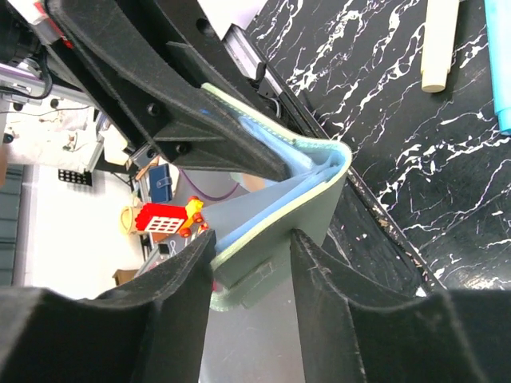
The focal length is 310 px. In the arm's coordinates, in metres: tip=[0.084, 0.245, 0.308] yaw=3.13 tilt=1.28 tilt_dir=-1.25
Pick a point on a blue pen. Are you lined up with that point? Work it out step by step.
Blue pen: pixel (497, 43)
Going straight down, the gripper lands at: (454, 261)
Gap right in the picture ≈ 0.081 m
Gap up in the picture ≈ 0.213 m
Picture right, in the arm's axes = (cos(yaw), sin(yaw)) = (cos(3.13), sin(3.13)) = (-1.000, 0.012)
Picture up, in the arm's axes = (-sin(yaw), cos(yaw)) = (-0.012, -1.000)
Move = gap right × picture right + gap up × picture up = 0.081 × (-1.000, 0.012) + 0.213 × (-0.012, -1.000) = (-0.084, -0.212) m
New position = tip + move = (0.084, 0.245) + (-0.084, -0.212) = (0.000, 0.033) m
Length of the move = √((-0.084)² + (-0.212)²) = 0.228 m
Lined up (within 0.02 m)? 0.228 ≥ 0.02, so no
